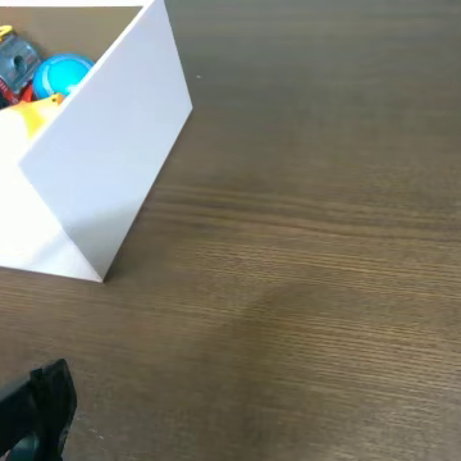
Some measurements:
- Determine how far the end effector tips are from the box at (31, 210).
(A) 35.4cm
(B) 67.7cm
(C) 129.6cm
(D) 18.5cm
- (D) 18.5cm
